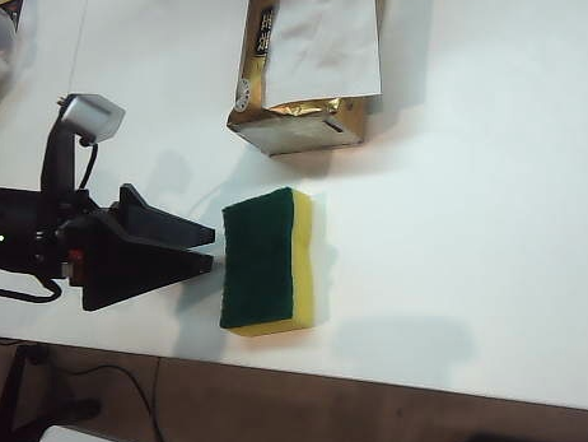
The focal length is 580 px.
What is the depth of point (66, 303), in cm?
63.8
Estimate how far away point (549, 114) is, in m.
0.360
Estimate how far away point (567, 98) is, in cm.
35.5
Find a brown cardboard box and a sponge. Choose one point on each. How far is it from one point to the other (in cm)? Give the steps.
Brown cardboard box: pixel (323, 122), depth ~ 41.5 cm
Sponge: pixel (269, 285), depth ~ 42.8 cm
Offset in the image plane ~ 12.4 cm
Depth offset = 42.8 - 41.5 = 1.3 cm
Distance = sqrt(offset in the image plane**2 + depth offset**2) = sqrt(12.4**2 + 1.3**2) = 12.5 cm
